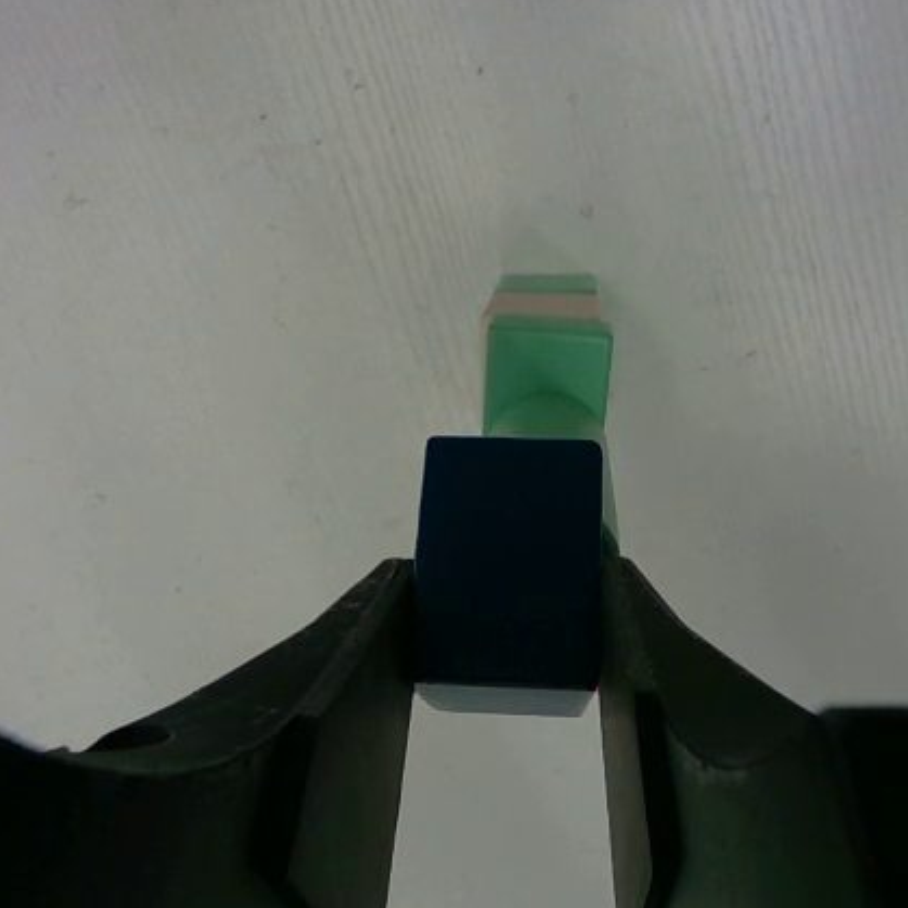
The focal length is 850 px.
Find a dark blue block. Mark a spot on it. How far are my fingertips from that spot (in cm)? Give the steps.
Where the fingertips would meet: pixel (497, 621), depth ≈ 14.8 cm
Dark blue block: pixel (510, 545), depth ≈ 14.0 cm
Ahead = object depth - fingertip depth = 14.0 - 14.8 = -0.8 cm
Right of the fingertips ≈ 0.2 cm
Down from the fingertips ≈ -1.4 cm
Straight-line distance = √(ahead² + right² + down²) = √((-0.8)² + 0.2² + (-1.4)²) = 1.6 cm
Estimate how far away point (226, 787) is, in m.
0.063
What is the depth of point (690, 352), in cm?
26.8
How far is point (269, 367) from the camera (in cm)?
27.5
